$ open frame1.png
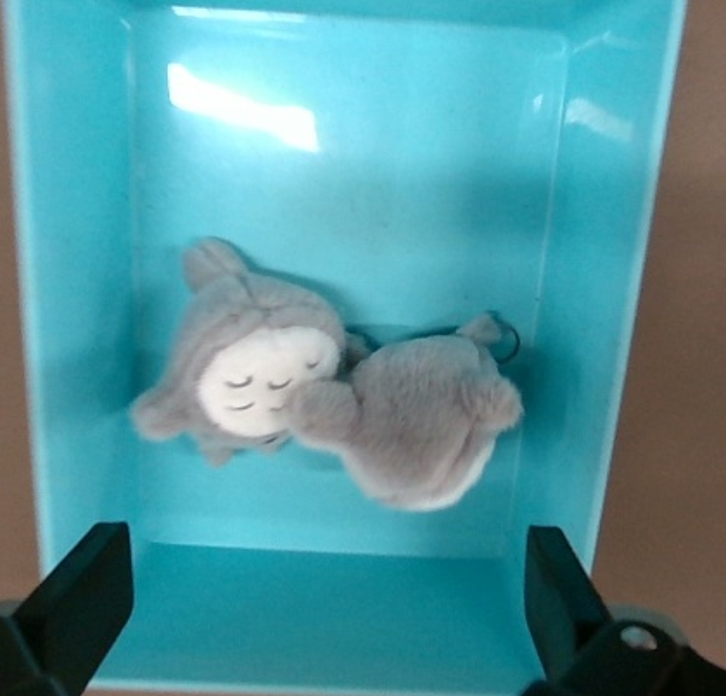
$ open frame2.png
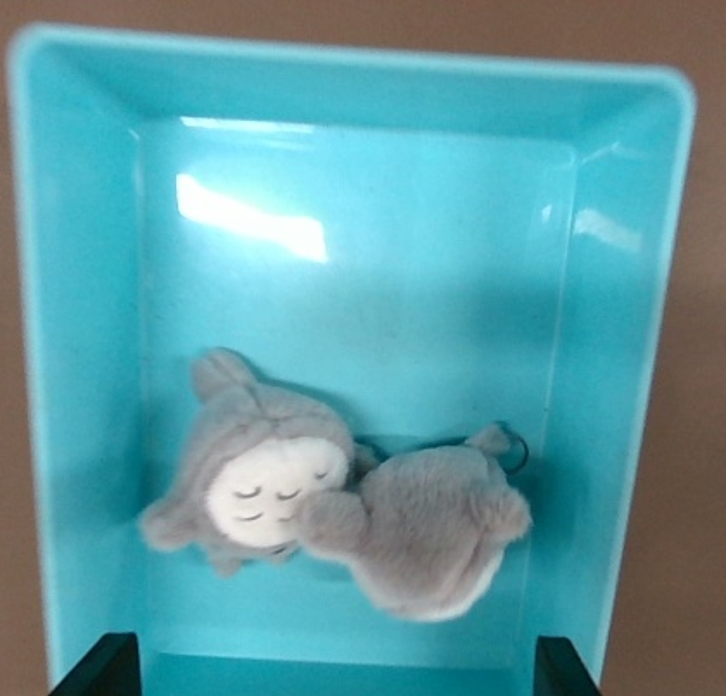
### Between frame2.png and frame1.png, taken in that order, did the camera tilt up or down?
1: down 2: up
1

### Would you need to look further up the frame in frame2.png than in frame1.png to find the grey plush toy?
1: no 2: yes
1

